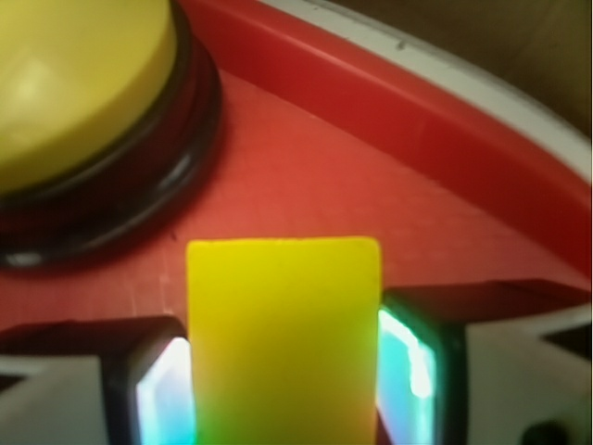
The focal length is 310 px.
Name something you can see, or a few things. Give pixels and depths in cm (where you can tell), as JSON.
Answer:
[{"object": "block", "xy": [283, 334]}, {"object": "yellow button", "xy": [74, 83], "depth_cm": 5.4}]

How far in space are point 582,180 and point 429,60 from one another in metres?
0.071

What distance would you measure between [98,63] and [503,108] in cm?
13.3

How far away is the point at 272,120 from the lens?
0.096 m

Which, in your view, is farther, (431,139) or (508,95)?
(508,95)

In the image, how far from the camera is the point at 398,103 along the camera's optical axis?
0.083m

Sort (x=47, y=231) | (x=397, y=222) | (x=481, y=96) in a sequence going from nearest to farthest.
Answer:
(x=47, y=231) < (x=397, y=222) < (x=481, y=96)

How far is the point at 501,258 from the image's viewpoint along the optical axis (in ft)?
0.279

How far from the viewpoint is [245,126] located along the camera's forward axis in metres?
0.095

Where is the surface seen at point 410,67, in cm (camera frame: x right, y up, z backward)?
(4.9, 6.1, -11.3)

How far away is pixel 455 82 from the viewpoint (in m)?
0.113

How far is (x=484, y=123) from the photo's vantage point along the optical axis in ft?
0.255

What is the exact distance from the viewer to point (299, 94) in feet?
0.315

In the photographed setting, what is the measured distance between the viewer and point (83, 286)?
7.4 cm

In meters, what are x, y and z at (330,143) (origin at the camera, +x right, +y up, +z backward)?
(0.015, 0.026, -0.095)

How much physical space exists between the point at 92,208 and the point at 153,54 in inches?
1.39

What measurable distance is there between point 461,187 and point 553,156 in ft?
0.081

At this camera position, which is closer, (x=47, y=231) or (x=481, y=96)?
(x=47, y=231)
